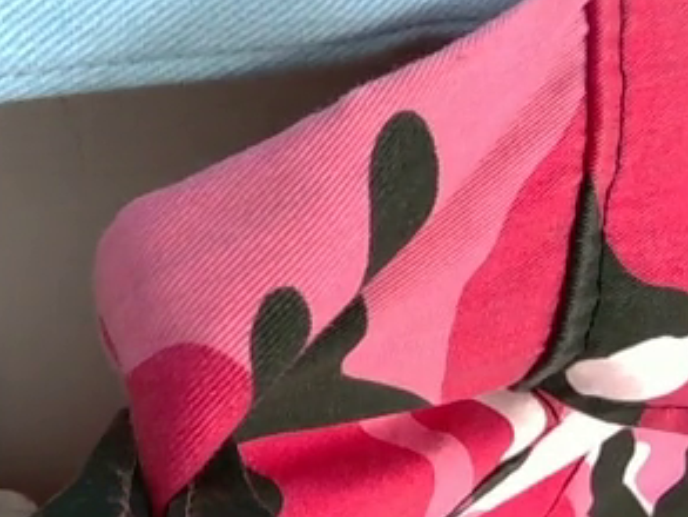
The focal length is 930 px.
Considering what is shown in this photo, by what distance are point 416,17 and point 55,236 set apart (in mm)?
123

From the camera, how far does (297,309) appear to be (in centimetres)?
12.4

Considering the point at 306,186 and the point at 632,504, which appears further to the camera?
the point at 632,504

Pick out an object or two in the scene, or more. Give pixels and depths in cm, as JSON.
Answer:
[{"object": "trousers", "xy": [416, 351], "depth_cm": 15.6}]

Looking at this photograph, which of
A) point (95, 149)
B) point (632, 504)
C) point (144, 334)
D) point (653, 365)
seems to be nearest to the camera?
point (144, 334)

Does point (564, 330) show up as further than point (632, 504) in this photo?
No

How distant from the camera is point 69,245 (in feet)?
0.788

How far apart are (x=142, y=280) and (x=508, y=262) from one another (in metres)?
0.067

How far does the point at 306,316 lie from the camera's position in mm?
126

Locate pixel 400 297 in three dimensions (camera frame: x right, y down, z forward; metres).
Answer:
(0.009, 0.006, 0.150)

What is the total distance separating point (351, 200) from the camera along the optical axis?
0.132 meters

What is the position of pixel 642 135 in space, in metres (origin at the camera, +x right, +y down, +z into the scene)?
(0.050, -0.021, 0.168)

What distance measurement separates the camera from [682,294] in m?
0.175

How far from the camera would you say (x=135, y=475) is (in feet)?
0.357

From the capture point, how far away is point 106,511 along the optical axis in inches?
3.78

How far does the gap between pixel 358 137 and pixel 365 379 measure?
0.133 feet

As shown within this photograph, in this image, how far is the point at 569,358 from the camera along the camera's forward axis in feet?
0.572

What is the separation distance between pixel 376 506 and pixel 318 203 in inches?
2.97
